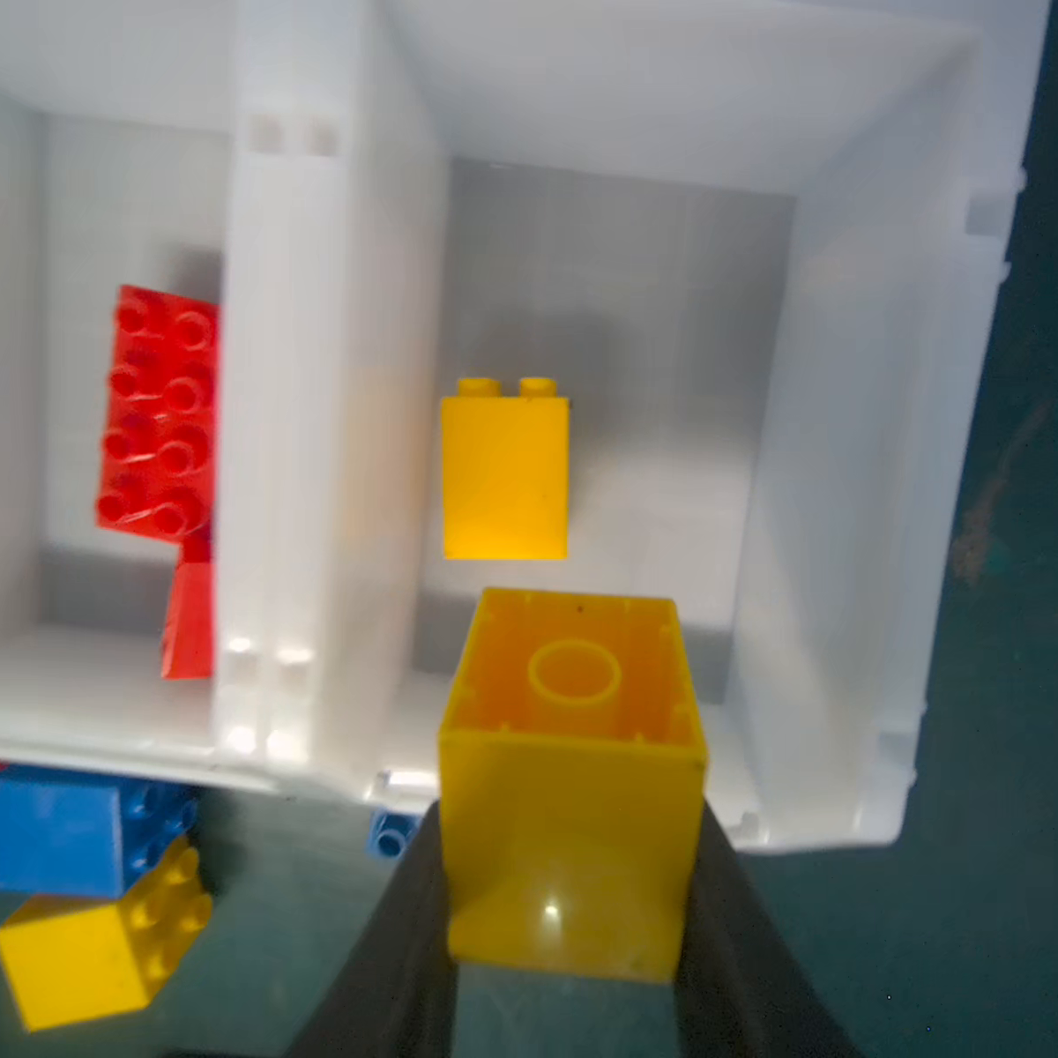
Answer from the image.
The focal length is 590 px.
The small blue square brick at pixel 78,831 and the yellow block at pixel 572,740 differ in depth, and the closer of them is the yellow block.
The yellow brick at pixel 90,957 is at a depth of 0.174 meters.
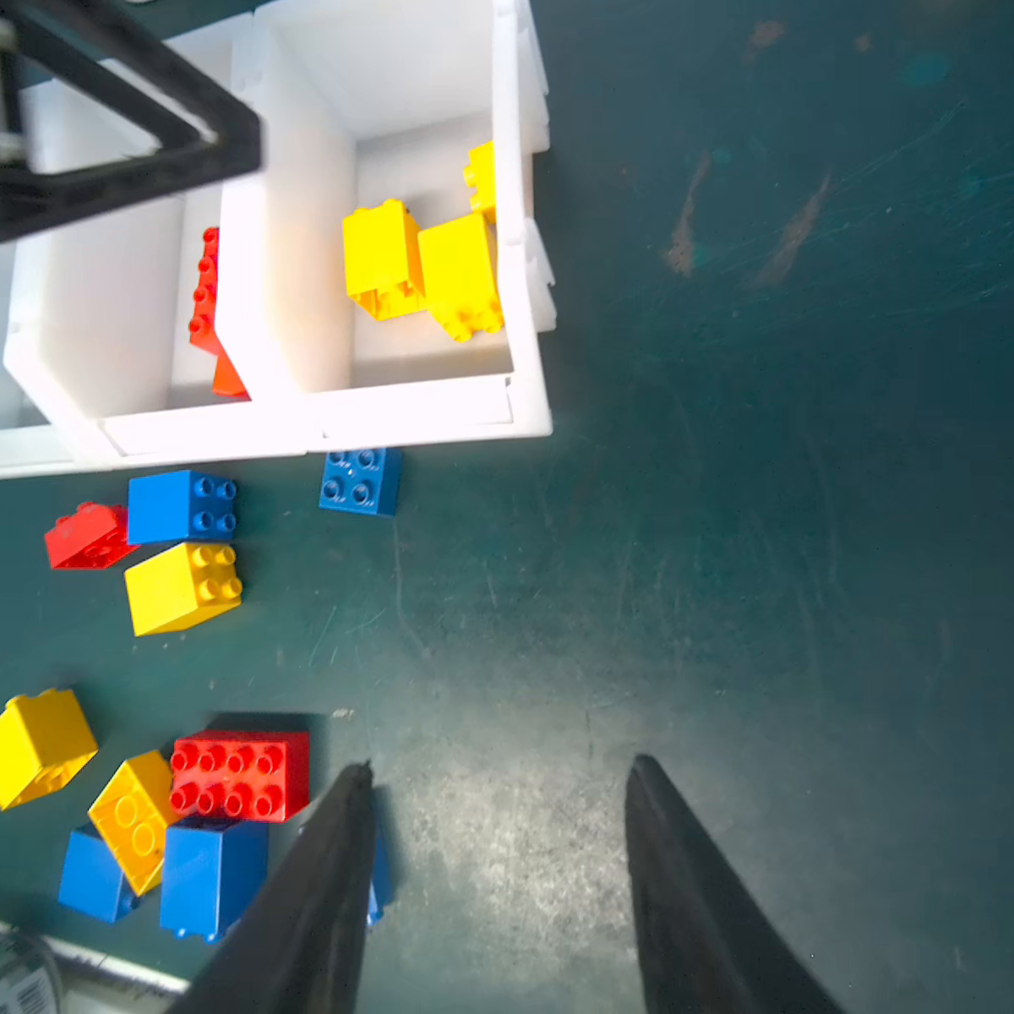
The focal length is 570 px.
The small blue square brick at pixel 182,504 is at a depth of 0.285 meters.
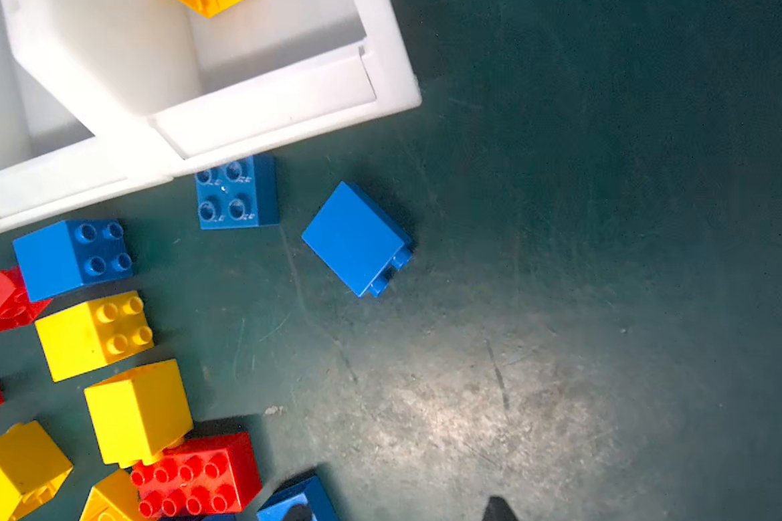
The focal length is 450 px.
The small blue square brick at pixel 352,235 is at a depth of 0.201 meters.
